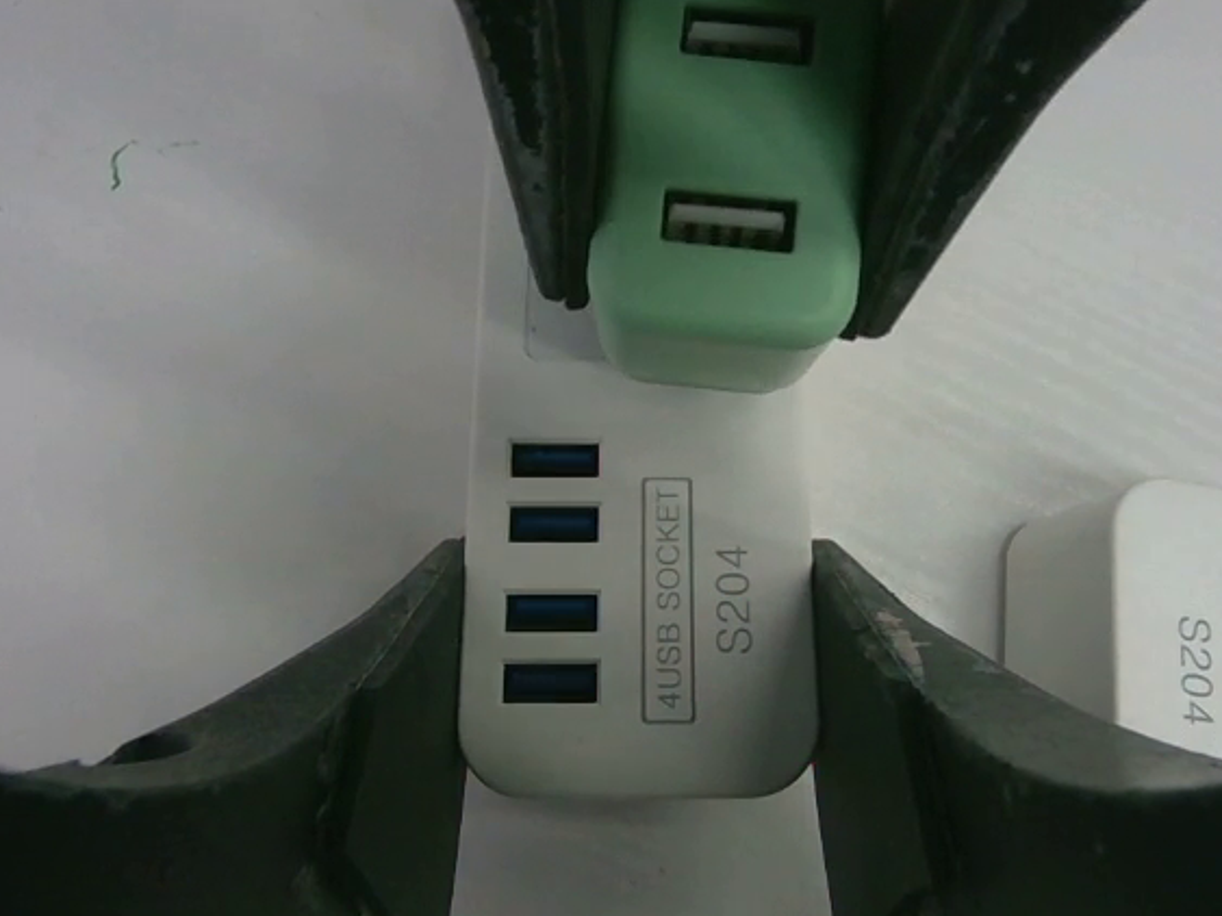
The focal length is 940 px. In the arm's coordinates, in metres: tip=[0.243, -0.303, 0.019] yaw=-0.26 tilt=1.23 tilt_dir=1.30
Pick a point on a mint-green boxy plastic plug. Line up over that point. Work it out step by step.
Mint-green boxy plastic plug: at (732, 159)
Where the gripper would land: (644, 561)
Error right in the picture ≈ 0.007 m
Error up in the picture ≈ 0.021 m
Picture right, in the arm's axes = (cos(yaw), sin(yaw)) = (cos(-0.26), sin(-0.26)) = (0.966, -0.257)
Picture up, in the arm's axes = (-sin(yaw), cos(yaw)) = (0.257, 0.966)
Move = error right × picture right + error up × picture up = 0.007 × (0.966, -0.257) + 0.021 × (0.257, 0.966) = (0.012, 0.018) m
Target = tip + move = (0.243, -0.303) + (0.012, 0.018) = (0.255, -0.285) m
Length of the move = √(0.012² + 0.018²) = 0.022 m
Lined up to begin with (within 0.02 m)? 0.022 ≥ 0.02, so no
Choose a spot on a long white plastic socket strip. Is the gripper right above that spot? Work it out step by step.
Long white plastic socket strip: at (743, 637)
Where the gripper would land: (644, 561)
Error right in the picture ≈ 0.013 m
Error up in the picture ≈ -0.014 m
Picture right, in the arm's axes = (cos(yaw), sin(yaw)) = (cos(-0.26), sin(-0.26)) = (0.966, -0.257)
Picture up, in the arm's axes = (-sin(yaw), cos(yaw)) = (0.257, 0.966)
Move = error right × picture right + error up × picture up = 0.013 × (0.966, -0.257) + (-0.014) × (0.257, 0.966) = (0.009, -0.017) m
Target = tip + move = (0.243, -0.303) + (0.009, -0.017) = (0.252, -0.320) m
Length of the move = √(0.009² + (-0.017)²) = 0.019 m
Lined up (within 0.02 m)? 0.019 < 0.02, so yes
